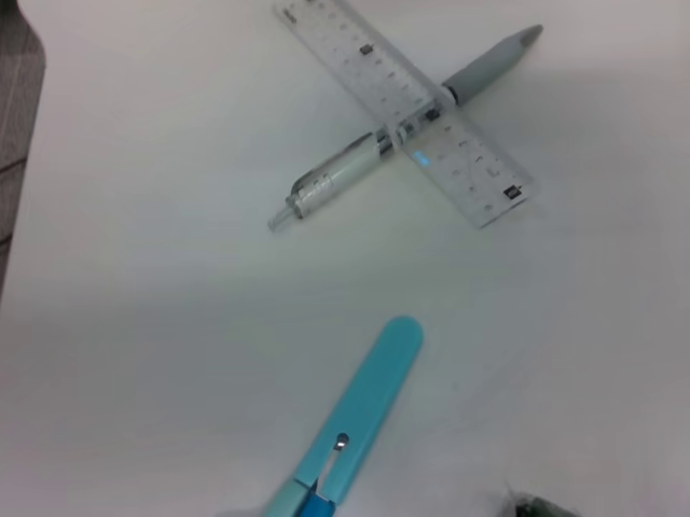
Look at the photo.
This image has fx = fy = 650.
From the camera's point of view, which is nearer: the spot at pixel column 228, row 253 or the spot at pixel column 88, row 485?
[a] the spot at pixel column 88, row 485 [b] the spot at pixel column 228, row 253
a
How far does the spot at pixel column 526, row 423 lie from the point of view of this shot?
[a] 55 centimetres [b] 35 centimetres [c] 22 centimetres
c
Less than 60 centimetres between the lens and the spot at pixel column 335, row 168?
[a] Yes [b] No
a
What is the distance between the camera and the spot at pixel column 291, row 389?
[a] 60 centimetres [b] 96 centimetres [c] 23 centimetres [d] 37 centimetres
c
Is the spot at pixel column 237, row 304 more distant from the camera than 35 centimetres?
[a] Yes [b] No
b
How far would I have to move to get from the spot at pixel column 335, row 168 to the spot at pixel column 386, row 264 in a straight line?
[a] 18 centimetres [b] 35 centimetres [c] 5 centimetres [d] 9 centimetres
c
